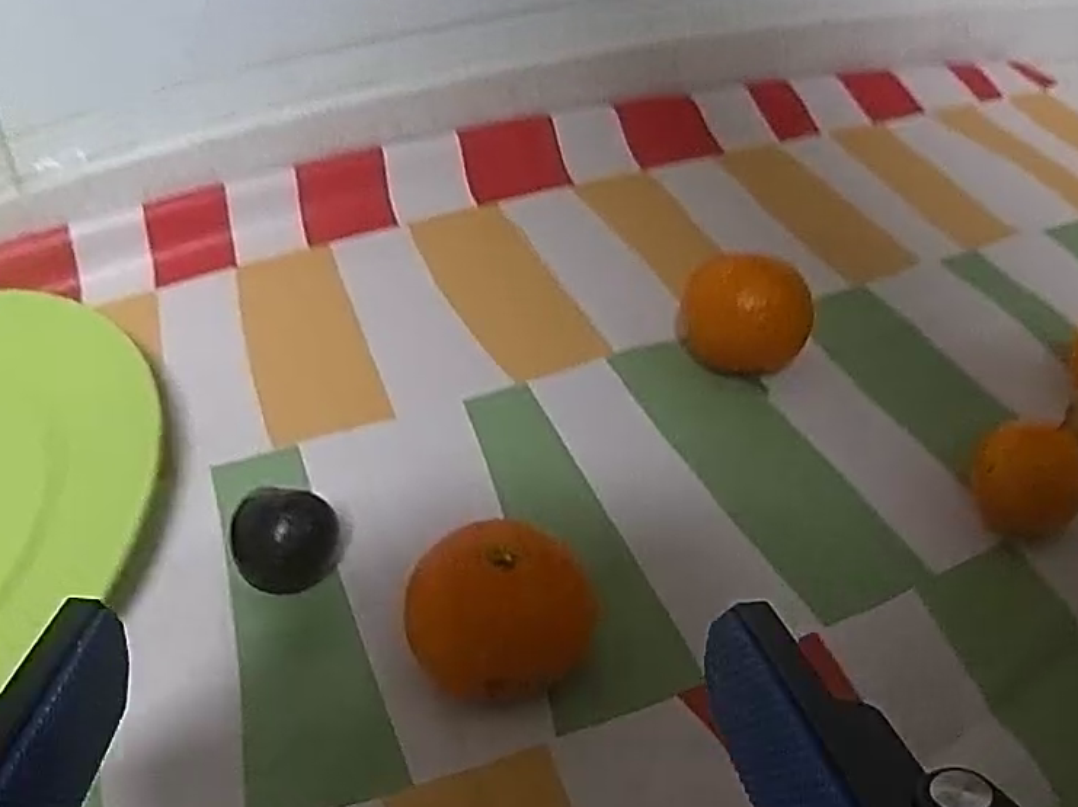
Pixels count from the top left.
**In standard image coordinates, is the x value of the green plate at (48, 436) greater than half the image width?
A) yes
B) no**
B)

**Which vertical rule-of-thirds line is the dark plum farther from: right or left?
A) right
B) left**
A)

